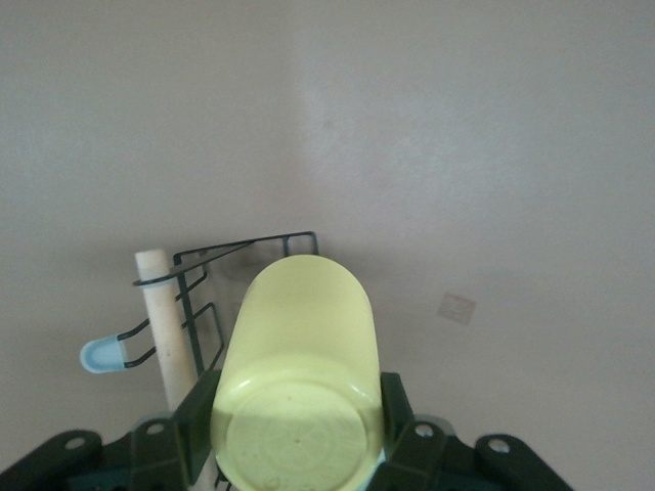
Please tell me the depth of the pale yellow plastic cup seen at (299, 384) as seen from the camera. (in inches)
Roughly 4.9 in from the viewpoint.
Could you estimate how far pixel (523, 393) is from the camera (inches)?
About 14.3 in.
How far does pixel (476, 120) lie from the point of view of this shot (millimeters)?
Looks like 338 mm.
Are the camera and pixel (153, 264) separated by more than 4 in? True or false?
True.
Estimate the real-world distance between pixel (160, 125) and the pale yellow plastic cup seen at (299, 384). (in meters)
About 0.311 m apart.
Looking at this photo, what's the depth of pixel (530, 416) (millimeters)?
It's about 364 mm away.
